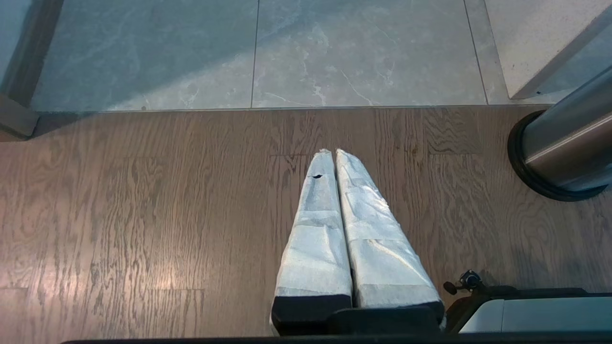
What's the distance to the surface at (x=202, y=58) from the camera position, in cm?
87.6
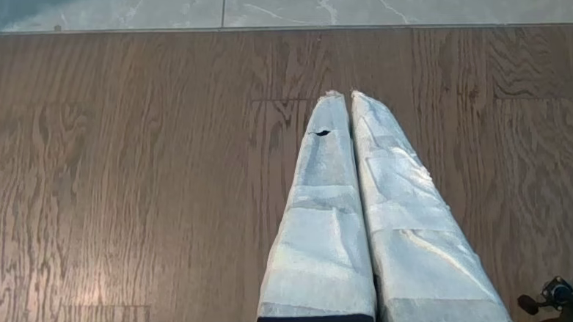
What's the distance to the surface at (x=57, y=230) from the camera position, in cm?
73.2
